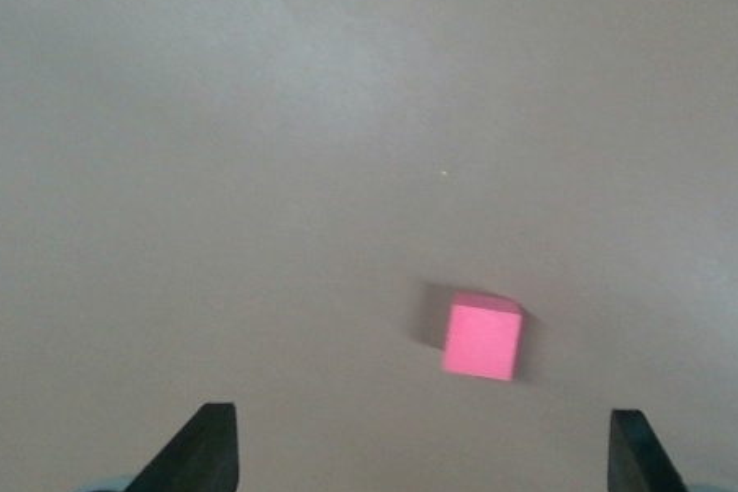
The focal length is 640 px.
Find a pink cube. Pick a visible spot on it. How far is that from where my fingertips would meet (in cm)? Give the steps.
Where the fingertips would meet: pixel (424, 444), depth ≈ 16.4 cm
Pink cube: pixel (485, 321), depth ≈ 54.8 cm
Ahead = object depth − fingertip depth = 54.8 − 16.4 = 38.4 cm
Right of the fingertips ≈ 2.9 cm
Down from the fingertips ≈ 3.8 cm
Distance = √(ahead² + right² + down²) = √(38.4² + 2.9² + 3.8²) = 38.7 cm
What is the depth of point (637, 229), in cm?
60.0
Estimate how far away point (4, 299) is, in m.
0.62
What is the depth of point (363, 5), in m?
0.60
